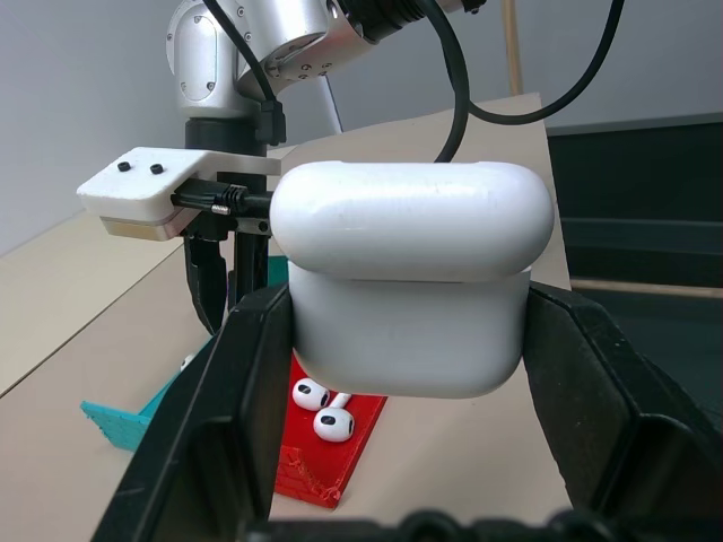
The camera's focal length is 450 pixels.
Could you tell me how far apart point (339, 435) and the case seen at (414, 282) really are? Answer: About 5.3 inches, straight-line.
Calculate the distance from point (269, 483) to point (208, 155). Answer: Approximately 7.1 inches.
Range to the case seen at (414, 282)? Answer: Around 3.4 inches.
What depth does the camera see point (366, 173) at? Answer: Point (366, 173) sits about 3.1 inches away.
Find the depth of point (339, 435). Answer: 7.8 inches or so.
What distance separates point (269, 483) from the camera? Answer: 2.9 inches or so.
